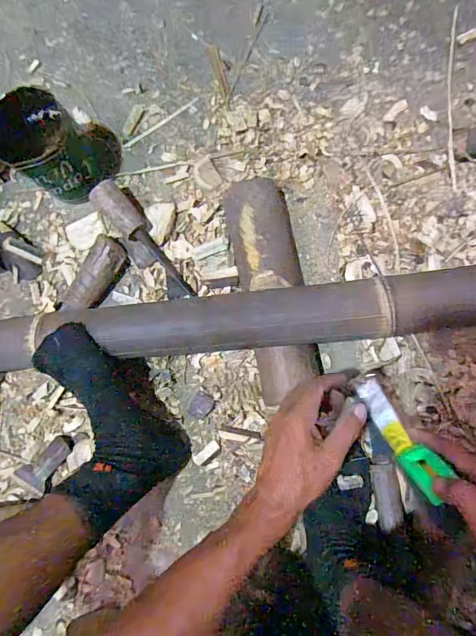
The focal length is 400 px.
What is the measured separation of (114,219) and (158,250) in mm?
71

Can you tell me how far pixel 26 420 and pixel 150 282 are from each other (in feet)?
0.911

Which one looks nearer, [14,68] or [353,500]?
[353,500]

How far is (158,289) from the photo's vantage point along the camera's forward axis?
1.871 feet

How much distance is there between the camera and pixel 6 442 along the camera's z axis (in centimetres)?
59.1

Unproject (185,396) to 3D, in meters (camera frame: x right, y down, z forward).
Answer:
(-0.075, 0.112, 0.562)

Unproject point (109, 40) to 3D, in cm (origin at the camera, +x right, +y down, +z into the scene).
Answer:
(-19.2, -41.5, 61.7)

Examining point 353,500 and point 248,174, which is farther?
point 248,174

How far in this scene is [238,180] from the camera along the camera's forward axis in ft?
1.880

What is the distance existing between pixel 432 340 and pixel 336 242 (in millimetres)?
185

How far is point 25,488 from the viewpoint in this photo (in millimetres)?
577

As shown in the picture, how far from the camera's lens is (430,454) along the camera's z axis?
1.350 ft

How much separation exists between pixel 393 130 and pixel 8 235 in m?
0.568

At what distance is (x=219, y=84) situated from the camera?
0.586 meters

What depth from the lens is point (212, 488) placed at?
0.554m

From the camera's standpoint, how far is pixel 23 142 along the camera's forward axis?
51.9cm

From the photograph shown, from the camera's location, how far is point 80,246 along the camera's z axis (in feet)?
1.976

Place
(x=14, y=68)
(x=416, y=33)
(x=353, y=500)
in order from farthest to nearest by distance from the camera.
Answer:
(x=14, y=68)
(x=416, y=33)
(x=353, y=500)

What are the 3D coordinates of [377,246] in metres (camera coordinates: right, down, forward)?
(0.190, -0.096, 0.542)

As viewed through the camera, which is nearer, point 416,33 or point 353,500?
point 353,500

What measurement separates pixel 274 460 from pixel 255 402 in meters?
0.168

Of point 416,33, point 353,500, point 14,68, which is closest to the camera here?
point 353,500

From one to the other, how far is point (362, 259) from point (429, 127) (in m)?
0.204
